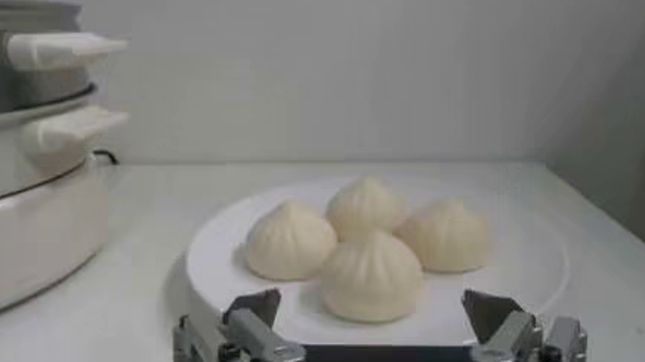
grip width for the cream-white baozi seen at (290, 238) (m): 0.070
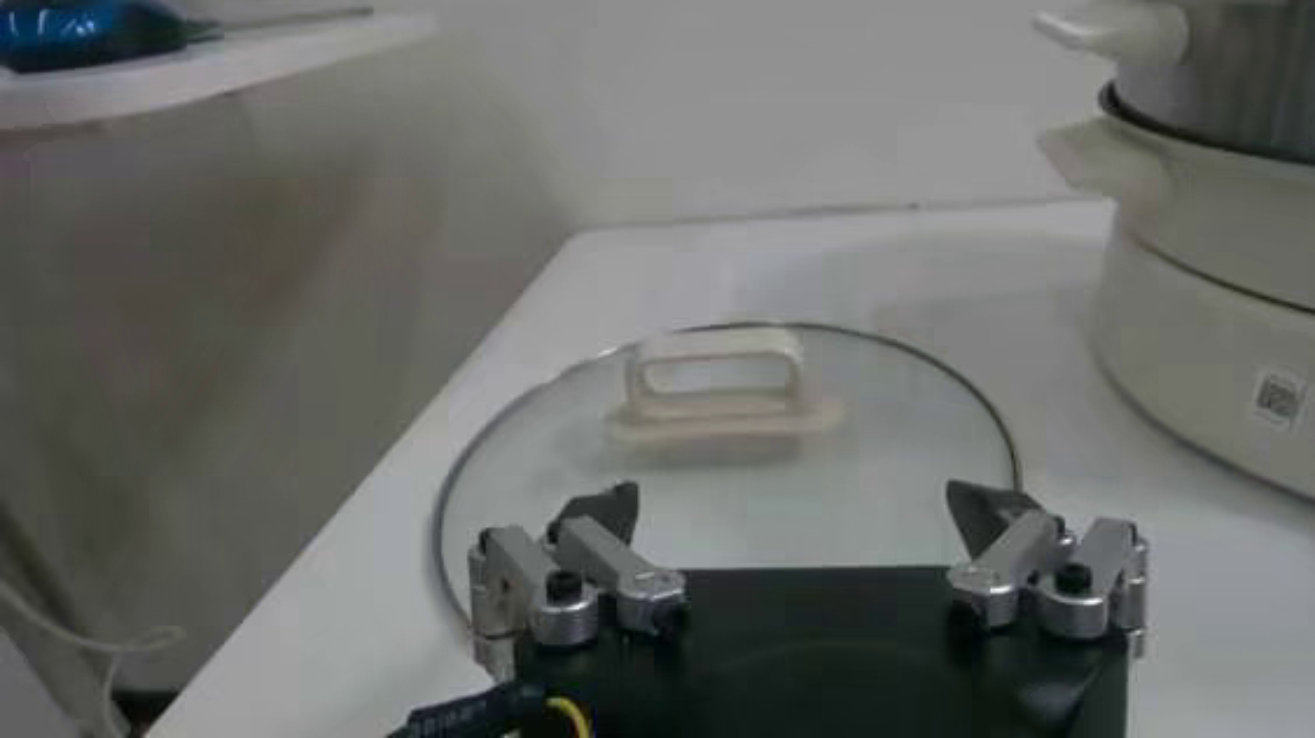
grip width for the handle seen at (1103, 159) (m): 0.030
